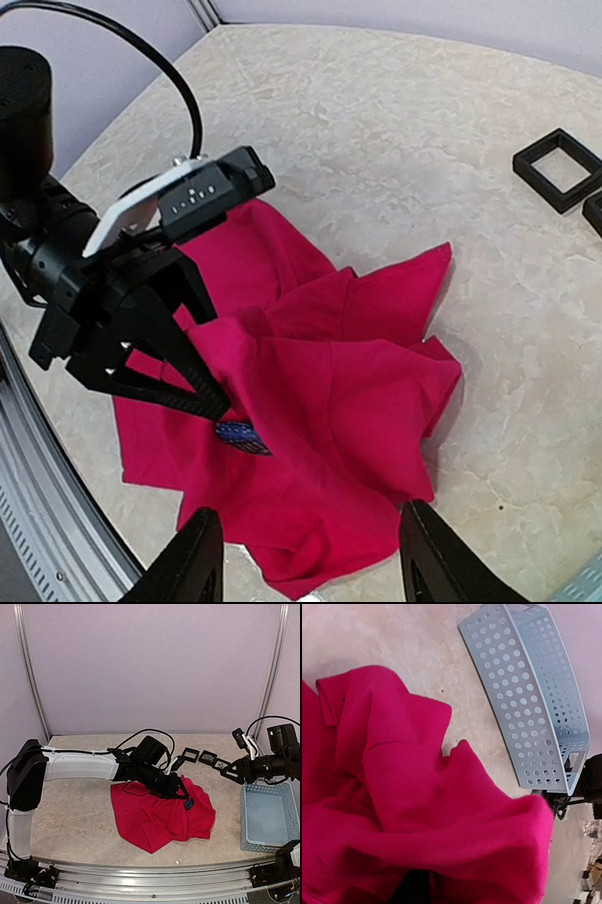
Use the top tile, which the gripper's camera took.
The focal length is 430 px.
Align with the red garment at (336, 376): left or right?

My answer: right.

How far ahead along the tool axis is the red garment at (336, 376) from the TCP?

5.6 inches from the fingertips.

